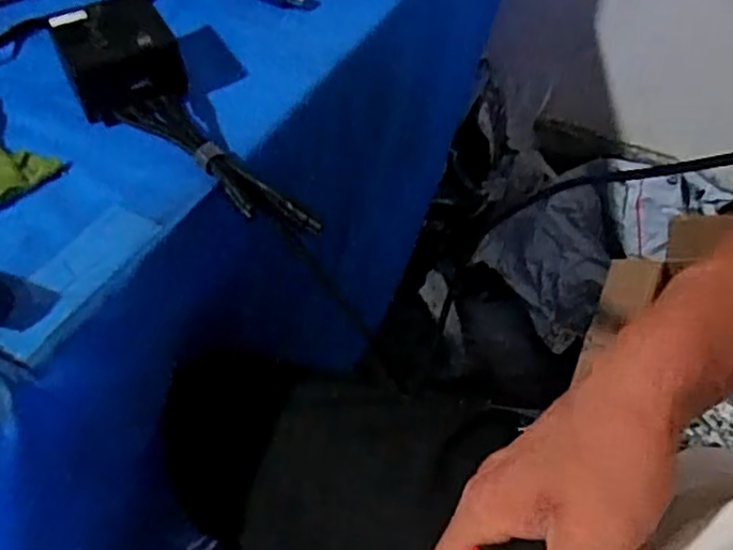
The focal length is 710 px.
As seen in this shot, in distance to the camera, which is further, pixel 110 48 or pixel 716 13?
pixel 716 13

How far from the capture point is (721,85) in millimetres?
860

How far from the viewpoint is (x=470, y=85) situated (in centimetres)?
90.7

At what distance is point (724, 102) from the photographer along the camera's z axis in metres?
0.87

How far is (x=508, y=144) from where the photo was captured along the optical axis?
96.4 cm

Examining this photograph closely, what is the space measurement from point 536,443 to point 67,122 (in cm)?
39.8

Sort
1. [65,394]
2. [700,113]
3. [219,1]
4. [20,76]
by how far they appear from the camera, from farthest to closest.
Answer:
[700,113] → [219,1] → [20,76] → [65,394]

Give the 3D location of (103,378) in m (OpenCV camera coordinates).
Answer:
(-0.164, 0.065, 0.444)

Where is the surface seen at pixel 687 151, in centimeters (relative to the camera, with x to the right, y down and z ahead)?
(42.5, -16.3, 94.3)

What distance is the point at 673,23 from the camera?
2.725ft

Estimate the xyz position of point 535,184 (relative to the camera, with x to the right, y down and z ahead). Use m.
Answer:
(0.232, -0.124, 0.979)

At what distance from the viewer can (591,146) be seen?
3.334 ft

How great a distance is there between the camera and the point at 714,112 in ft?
2.92

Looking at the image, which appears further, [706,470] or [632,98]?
[632,98]

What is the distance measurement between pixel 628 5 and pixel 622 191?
238mm

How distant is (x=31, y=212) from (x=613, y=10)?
0.69 metres

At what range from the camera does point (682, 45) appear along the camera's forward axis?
2.779 feet

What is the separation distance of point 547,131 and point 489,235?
16.7cm

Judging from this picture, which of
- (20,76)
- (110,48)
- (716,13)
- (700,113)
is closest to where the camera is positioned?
(110,48)

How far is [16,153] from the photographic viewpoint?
1.597 ft

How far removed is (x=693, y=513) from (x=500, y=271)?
0.71m

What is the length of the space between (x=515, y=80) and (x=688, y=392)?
730mm

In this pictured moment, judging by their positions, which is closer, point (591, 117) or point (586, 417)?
point (586, 417)
